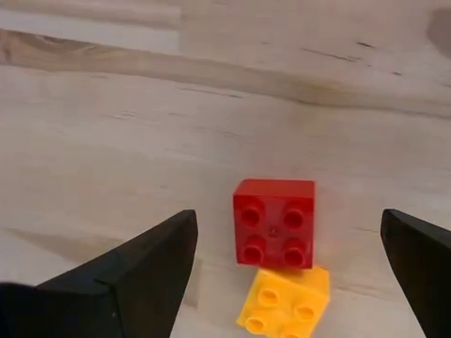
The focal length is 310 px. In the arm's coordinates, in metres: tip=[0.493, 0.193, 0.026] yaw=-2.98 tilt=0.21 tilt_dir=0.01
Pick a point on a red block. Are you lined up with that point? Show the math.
Red block: pixel (274, 223)
Spot straight below the gripper: (296, 209)
Error right in the picture ≈ -0.008 m
Error up in the picture ≈ -0.007 m
Picture right, in the arm's axes = (cos(yaw), sin(yaw)) = (cos(-2.98), sin(-2.98)) = (-0.987, -0.161)
Picture up, in the arm's axes = (-sin(yaw), cos(yaw)) = (0.161, -0.987)
Move = error right × picture right + error up × picture up = -0.008 × (-0.987, -0.161) + (-0.007) × (0.161, -0.987) = (0.007, 0.008) m
Target = tip + move = (0.493, 0.193) + (0.007, 0.008) = (0.500, 0.201) m
Distance to move = √(0.007² + 0.008²) = 0.011 m
Lined up (within 0.02 m)? 0.011 < 0.02, so yes
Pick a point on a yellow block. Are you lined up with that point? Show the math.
Yellow block: pixel (284, 299)
Spot straight below the gripper: (296, 209)
Error right in the picture ≈ -0.004 m
Error up in the picture ≈ -0.041 m
Picture right, in the arm's axes = (cos(yaw), sin(yaw)) = (cos(-2.98), sin(-2.98)) = (-0.987, -0.161)
Picture up, in the arm's axes = (-sin(yaw), cos(yaw)) = (0.161, -0.987)
Move = error right × picture right + error up × picture up = -0.004 × (-0.987, -0.161) + (-0.041) × (0.161, -0.987) = (-0.003, 0.041) m
Target = tip + move = (0.493, 0.193) + (-0.003, 0.041) = (0.490, 0.234) m
Distance to move = √((-0.003)² + 0.041²) = 0.041 m
Lined up (within 0.02 m)? 0.041 ≥ 0.02, so no
